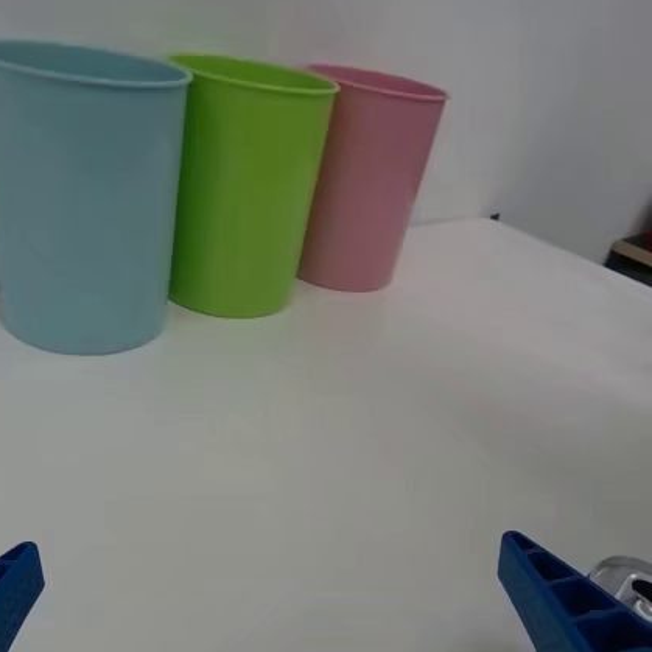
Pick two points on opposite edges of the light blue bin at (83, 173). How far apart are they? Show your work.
Physical size ≈ 26.3 cm
Edges: (51, 349), (83, 49)
Size in the image = √((83 − 51)² + (349 − 49)²) = 302 px
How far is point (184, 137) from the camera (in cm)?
54.5
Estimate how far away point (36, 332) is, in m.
0.522
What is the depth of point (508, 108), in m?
0.972
